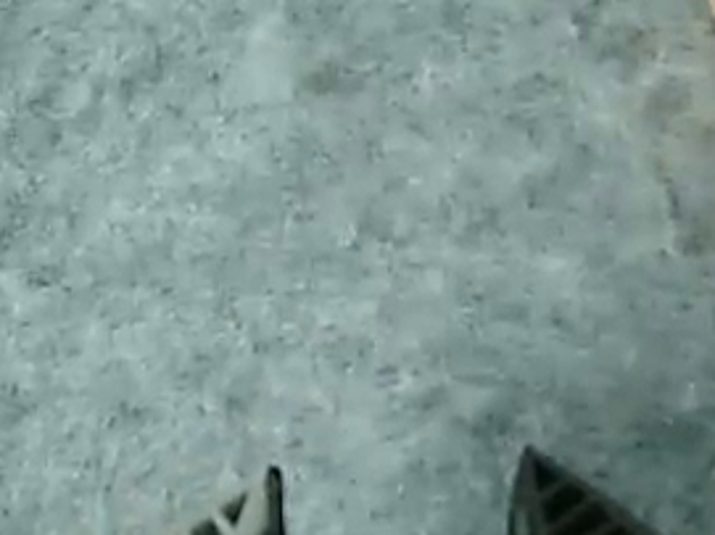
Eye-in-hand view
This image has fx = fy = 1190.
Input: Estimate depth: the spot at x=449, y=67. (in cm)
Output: ~18.5 centimetres
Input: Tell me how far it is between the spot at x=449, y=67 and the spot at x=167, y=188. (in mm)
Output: ~49 millimetres
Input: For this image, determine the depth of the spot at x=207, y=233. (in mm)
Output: ~189 millimetres
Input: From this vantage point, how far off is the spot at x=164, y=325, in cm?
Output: ~18.6 centimetres
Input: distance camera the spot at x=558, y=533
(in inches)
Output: ~4.5 inches
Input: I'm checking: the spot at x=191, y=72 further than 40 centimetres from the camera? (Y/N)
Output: N
